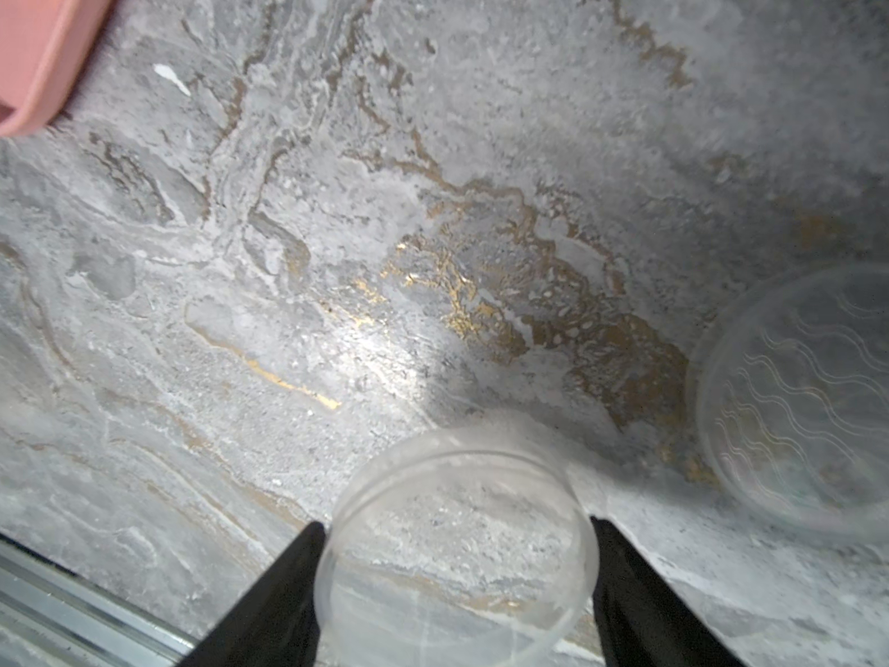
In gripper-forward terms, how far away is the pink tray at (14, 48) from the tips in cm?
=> about 9.5 centimeters
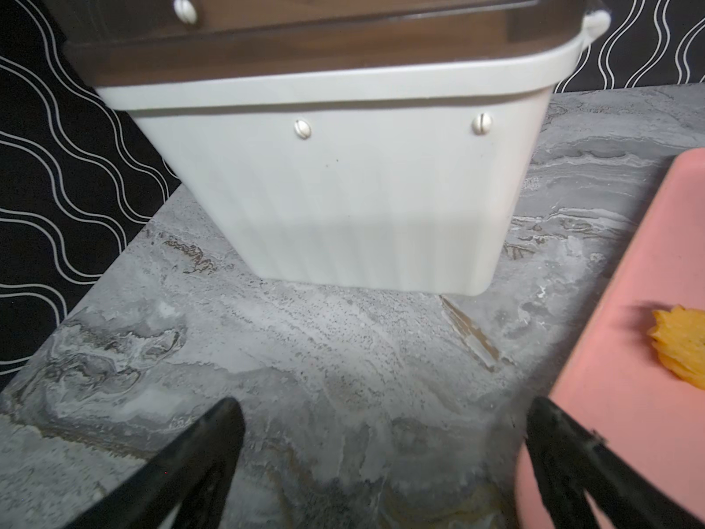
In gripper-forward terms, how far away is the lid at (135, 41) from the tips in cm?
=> about 5.6 centimeters
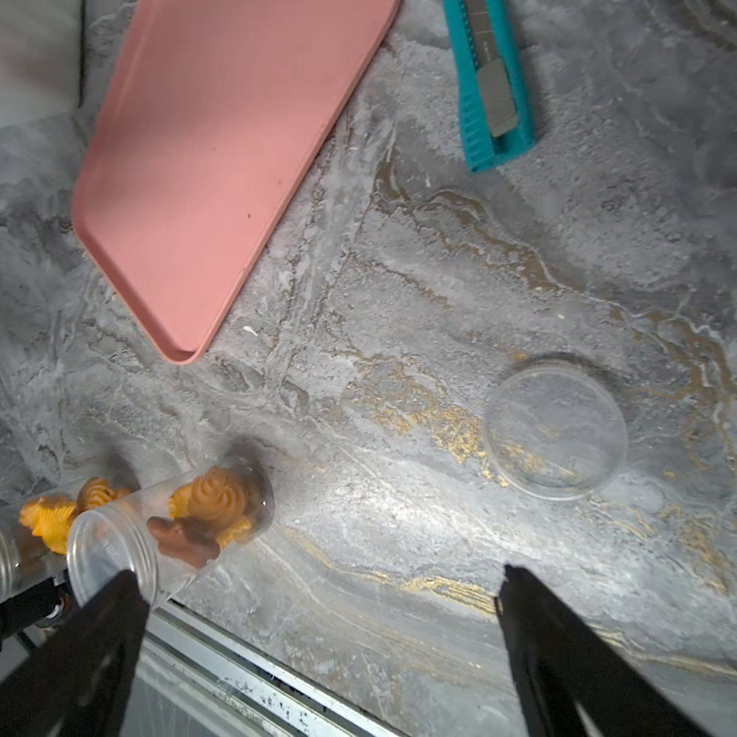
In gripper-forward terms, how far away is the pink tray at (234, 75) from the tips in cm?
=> about 29.9 centimeters
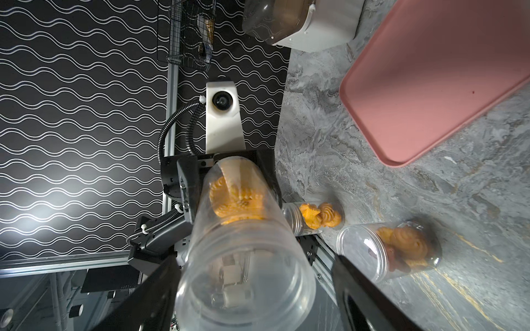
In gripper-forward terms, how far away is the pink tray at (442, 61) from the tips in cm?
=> about 22.6 centimeters
